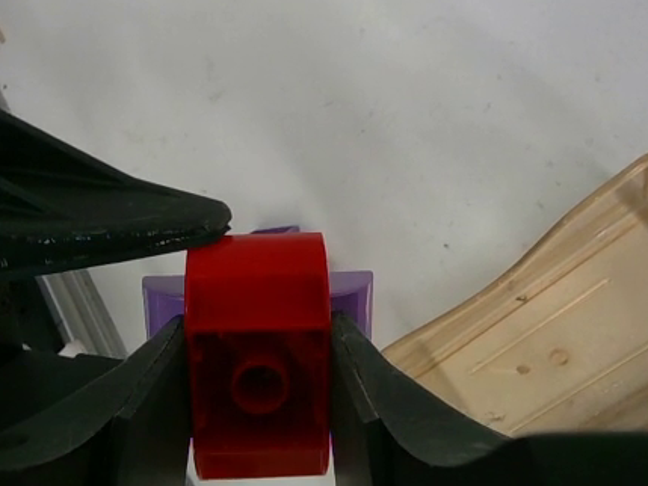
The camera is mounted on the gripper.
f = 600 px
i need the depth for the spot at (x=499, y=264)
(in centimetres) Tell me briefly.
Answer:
From the viewpoint of this photo, the spot at (x=499, y=264) is 29.7 centimetres away.
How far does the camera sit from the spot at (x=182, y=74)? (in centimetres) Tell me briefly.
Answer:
The depth of the spot at (x=182, y=74) is 40.7 centimetres.
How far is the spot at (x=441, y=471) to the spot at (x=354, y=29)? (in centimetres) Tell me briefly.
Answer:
The distance separating the spot at (x=441, y=471) and the spot at (x=354, y=29) is roughly 33.6 centimetres.
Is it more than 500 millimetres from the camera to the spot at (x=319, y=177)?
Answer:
nope
